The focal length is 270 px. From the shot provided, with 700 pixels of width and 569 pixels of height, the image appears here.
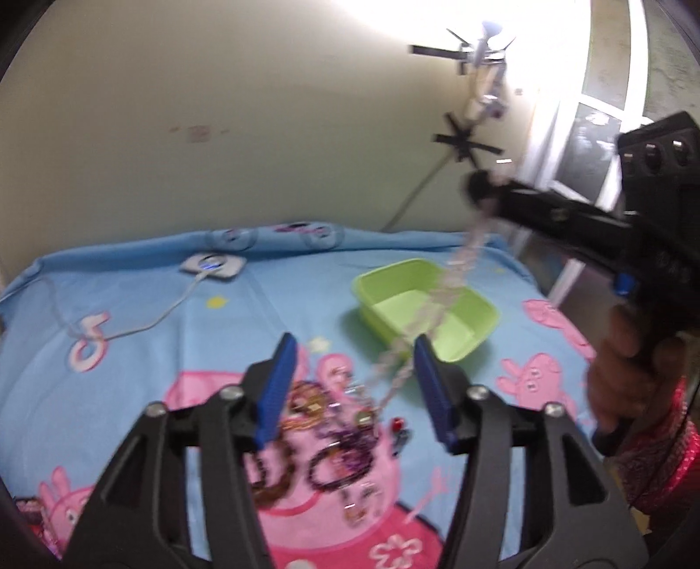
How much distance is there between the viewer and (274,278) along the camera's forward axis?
40.6 centimetres

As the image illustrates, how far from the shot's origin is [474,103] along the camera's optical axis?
15.82 inches

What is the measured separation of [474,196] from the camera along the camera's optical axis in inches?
3.86

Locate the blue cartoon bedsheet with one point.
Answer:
(153, 333)

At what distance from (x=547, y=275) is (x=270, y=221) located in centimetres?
73.7

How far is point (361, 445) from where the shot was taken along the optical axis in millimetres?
232

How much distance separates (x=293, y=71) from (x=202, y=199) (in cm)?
23.7

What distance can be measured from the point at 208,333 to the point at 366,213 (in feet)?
1.164

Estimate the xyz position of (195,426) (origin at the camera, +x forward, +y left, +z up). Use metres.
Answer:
(0.063, 0.046, -0.042)

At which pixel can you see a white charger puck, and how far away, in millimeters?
[214,265], 384 millimeters

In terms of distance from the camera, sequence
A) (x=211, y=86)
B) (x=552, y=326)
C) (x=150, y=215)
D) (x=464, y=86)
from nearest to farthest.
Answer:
(x=211, y=86) < (x=150, y=215) < (x=464, y=86) < (x=552, y=326)

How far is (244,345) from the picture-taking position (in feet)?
0.984

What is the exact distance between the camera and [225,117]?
0.302 meters

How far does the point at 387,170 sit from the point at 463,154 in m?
0.189

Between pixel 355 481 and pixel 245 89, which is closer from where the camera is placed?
pixel 355 481

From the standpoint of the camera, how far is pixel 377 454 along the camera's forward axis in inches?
8.91

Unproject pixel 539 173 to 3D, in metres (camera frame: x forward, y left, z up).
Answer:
(0.566, -0.523, 0.303)

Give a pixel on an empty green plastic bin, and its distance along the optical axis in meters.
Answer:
(467, 330), 0.386 meters

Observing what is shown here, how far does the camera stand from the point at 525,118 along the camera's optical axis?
48.9 cm

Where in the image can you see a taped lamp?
[482, 52]

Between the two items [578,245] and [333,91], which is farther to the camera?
[333,91]
